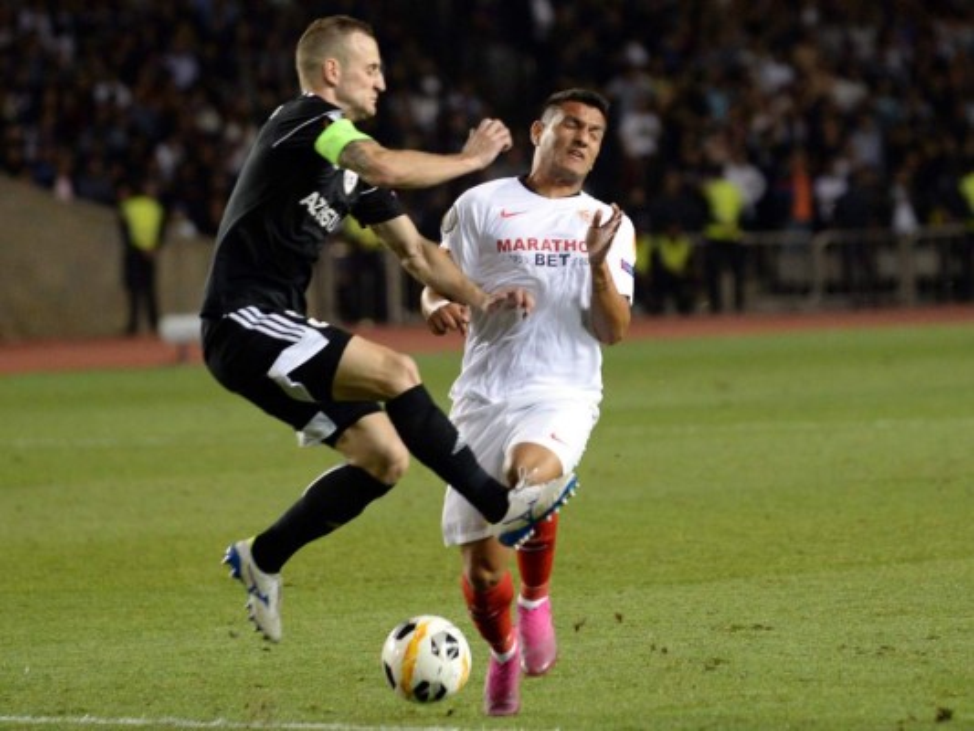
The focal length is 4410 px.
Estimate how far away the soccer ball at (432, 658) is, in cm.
1443.7
